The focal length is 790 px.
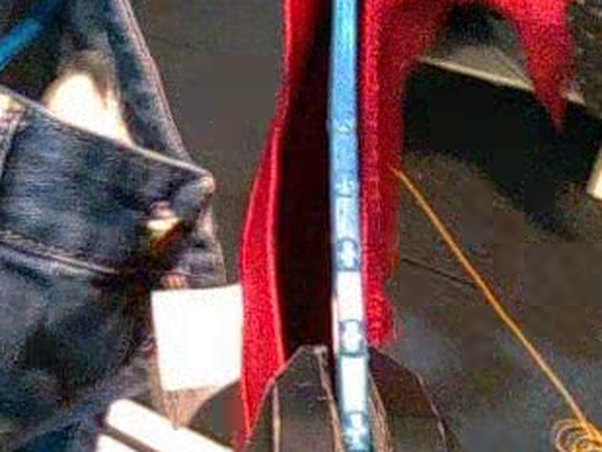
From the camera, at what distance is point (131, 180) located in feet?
0.761

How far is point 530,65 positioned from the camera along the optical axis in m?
1.118

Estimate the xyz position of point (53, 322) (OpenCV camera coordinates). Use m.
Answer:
(-0.071, 0.028, 0.224)

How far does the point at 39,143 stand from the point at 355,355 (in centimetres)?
14.6

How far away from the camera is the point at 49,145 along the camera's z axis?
213 millimetres

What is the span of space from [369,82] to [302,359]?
0.191 feet

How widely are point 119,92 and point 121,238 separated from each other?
3.48 inches

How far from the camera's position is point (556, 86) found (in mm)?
1105

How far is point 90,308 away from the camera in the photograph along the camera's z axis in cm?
23.1

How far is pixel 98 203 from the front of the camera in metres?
0.226

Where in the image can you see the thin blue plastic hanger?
(341,139)

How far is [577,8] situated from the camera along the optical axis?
1.003 meters

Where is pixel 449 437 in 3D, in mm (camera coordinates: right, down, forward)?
(16, 23, 84)

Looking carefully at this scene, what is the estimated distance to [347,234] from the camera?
0.108m
